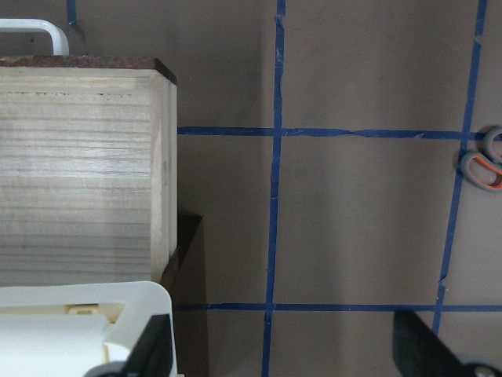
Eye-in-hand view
How far past the fingertips, in the pointing direction, is the scissors near (489,160) in centimetres?
=> 31.8 cm forward.
In the camera's picture, would you move the gripper up or down to point at the scissors near (489,160)?
=> Nudge it up.
Should you shift left or right to be lined up with the scissors near (489,160)?
=> I'm going with right.
